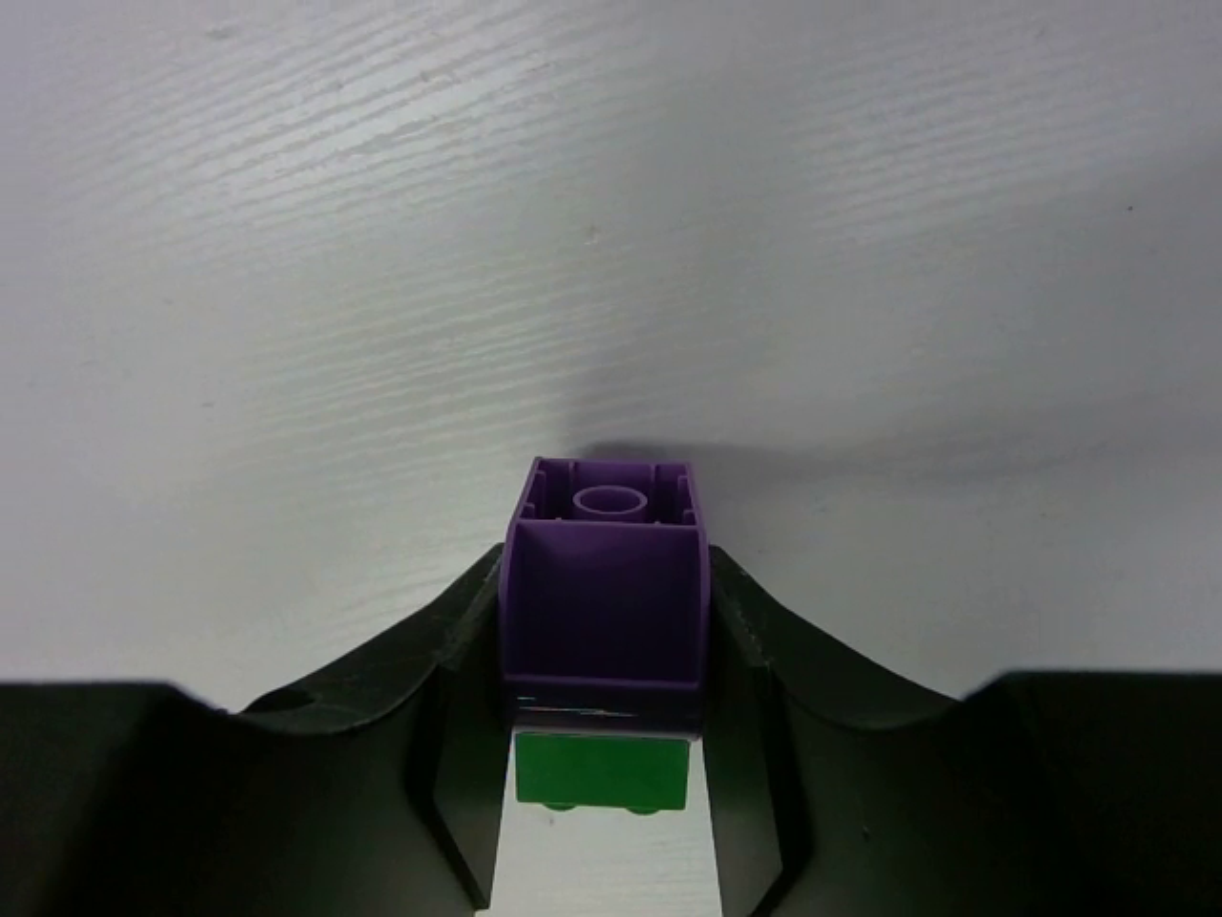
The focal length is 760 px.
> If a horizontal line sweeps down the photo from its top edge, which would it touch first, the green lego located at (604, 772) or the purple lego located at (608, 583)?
the purple lego
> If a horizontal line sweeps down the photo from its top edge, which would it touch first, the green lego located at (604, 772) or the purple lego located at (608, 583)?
the purple lego
